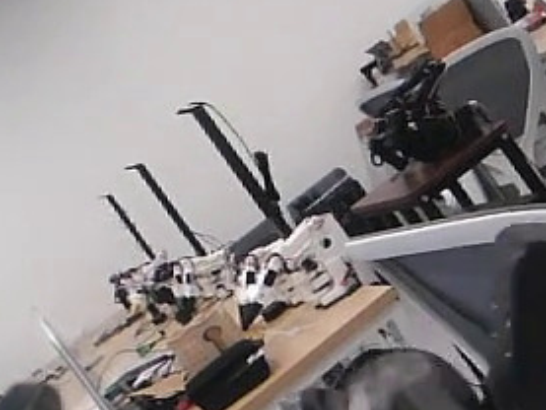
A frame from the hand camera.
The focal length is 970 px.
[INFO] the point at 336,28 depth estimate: 550 centimetres
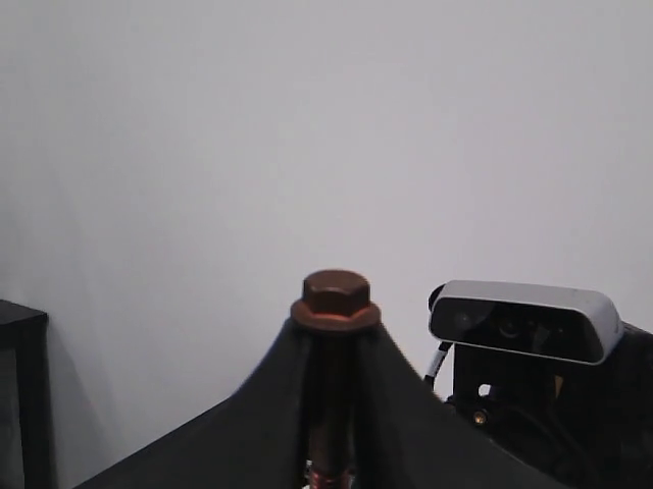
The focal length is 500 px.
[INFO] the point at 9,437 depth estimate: 145 centimetres
